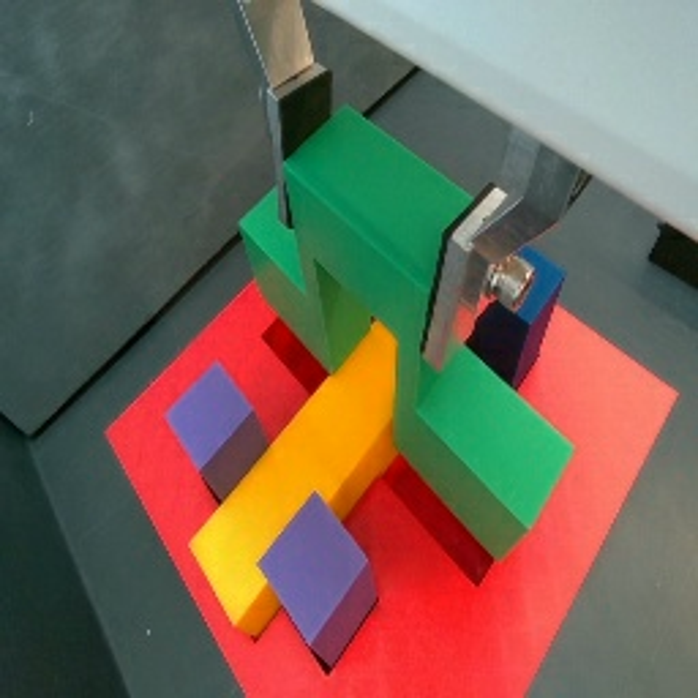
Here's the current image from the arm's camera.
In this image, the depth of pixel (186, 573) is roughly 21.2 cm.
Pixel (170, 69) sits 35.3 cm from the camera.
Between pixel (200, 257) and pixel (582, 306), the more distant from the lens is pixel (200, 257).
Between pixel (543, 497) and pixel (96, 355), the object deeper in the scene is pixel (96, 355).
